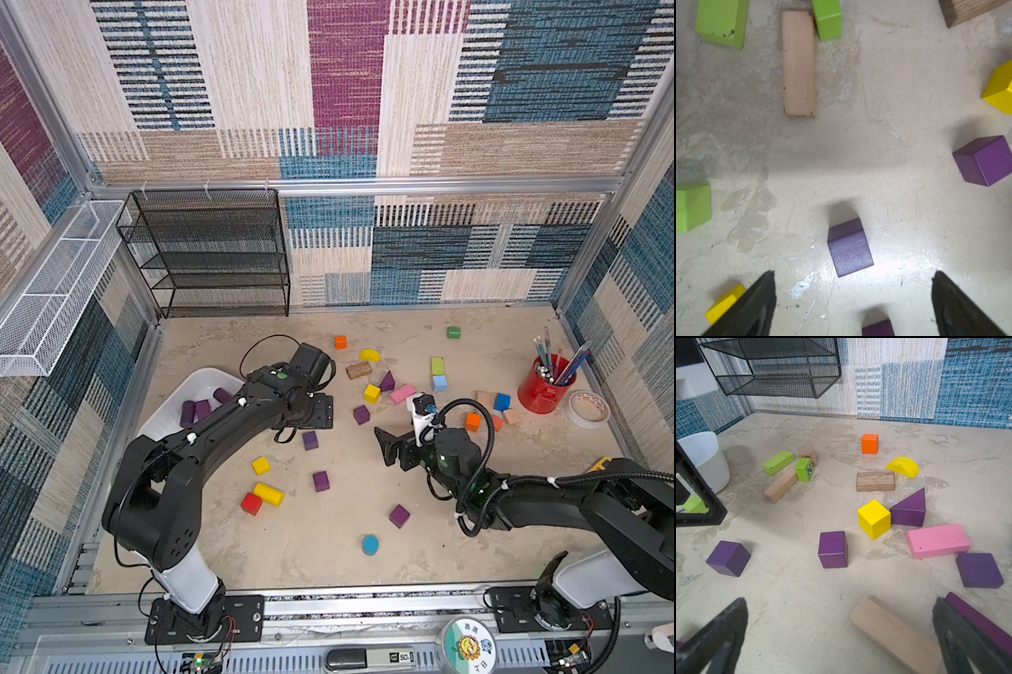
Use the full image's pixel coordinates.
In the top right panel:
the small dark-purple wooden cube at (850, 247) offset from gripper (L/R):
Left 0.4 cm.
forward gap from fingertips along the tool axis to the small dark-purple wooden cube at (850, 247):
4.8 cm.
